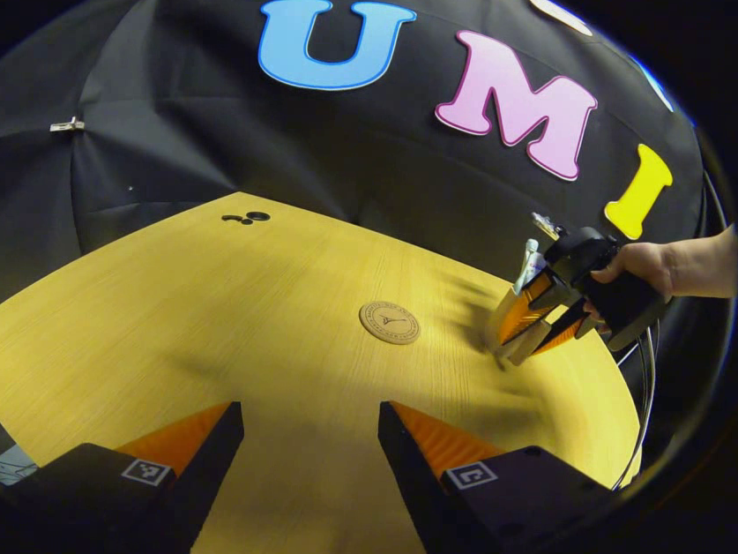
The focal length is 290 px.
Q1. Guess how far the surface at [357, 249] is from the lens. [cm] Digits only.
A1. 55.5

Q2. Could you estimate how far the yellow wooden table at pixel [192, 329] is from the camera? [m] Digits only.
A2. 0.245

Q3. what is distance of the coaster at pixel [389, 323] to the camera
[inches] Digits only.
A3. 14.7

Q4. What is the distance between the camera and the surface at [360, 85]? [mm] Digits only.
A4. 446

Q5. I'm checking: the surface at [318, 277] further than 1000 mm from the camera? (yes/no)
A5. no

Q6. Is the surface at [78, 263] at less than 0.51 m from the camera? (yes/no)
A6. yes

